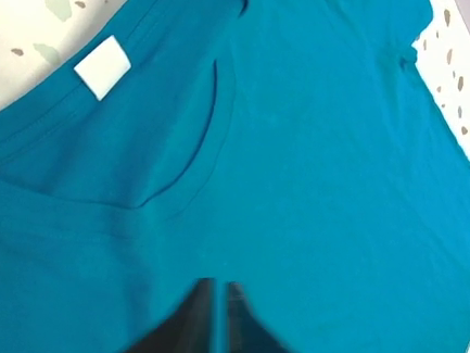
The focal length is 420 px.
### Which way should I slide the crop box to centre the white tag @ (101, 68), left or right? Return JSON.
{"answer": "left"}

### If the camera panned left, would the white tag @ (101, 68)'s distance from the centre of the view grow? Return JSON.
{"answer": "no"}

